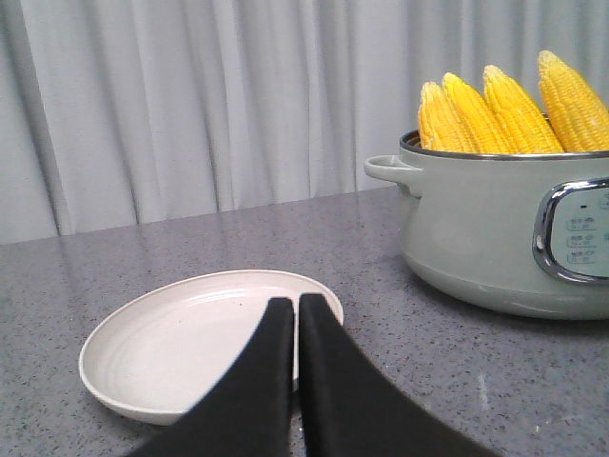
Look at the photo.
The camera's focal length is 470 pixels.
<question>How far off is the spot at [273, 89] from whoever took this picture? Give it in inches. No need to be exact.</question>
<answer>It's about 31 in away.</answer>
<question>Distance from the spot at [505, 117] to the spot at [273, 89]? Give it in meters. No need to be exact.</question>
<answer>Around 0.40 m.</answer>
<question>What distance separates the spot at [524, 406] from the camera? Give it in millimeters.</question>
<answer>Estimated at 290 mm.</answer>
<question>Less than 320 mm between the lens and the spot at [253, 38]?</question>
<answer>no</answer>
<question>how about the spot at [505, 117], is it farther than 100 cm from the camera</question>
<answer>no</answer>
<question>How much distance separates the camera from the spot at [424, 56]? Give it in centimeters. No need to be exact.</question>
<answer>It's about 81 cm away.</answer>
